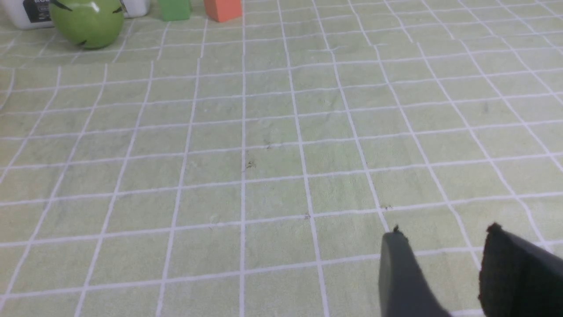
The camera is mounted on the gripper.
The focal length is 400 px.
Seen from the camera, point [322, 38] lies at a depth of 484 mm.
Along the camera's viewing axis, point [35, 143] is 362 mm out.
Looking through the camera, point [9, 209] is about 303 mm away.
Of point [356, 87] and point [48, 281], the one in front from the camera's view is point [48, 281].
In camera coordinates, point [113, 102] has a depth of 403 mm.
